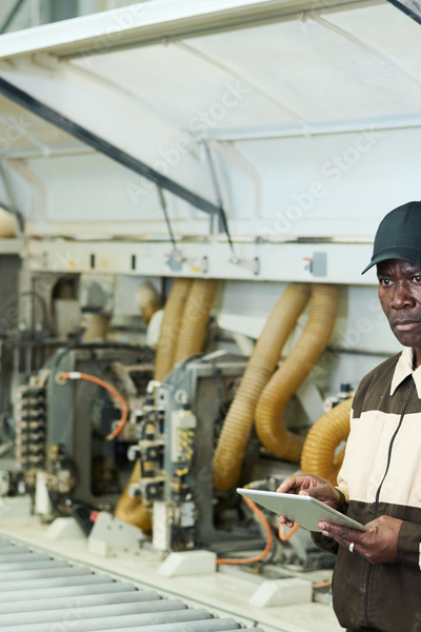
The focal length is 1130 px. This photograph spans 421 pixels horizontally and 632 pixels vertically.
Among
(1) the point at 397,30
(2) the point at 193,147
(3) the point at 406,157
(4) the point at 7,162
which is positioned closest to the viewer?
(1) the point at 397,30

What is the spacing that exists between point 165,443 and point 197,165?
1.49 meters

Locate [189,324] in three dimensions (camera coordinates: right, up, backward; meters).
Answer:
(-0.11, -0.05, -6.34)

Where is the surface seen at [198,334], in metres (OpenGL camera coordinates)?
(-0.07, -0.10, -6.35)

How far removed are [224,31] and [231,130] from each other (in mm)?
1332

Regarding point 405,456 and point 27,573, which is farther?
point 27,573

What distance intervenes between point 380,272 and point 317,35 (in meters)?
2.00

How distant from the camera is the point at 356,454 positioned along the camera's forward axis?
2.57 metres

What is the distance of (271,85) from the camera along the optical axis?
195 inches

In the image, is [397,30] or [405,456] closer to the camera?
[405,456]

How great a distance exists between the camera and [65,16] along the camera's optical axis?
983 cm

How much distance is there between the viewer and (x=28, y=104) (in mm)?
5483

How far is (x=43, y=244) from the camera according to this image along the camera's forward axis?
7.24 m

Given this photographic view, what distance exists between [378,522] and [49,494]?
427 cm

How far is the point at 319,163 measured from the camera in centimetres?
542

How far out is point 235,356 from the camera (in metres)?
5.79

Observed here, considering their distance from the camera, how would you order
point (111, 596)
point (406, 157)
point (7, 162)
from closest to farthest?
1. point (111, 596)
2. point (406, 157)
3. point (7, 162)

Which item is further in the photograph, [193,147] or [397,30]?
[193,147]

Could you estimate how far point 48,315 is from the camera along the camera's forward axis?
24.5 ft

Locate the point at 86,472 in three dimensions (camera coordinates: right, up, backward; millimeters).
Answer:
(-702, -888, -6435)

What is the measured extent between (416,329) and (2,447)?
5240 millimetres

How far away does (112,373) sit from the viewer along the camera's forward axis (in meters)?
6.49

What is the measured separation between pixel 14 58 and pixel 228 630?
344 cm
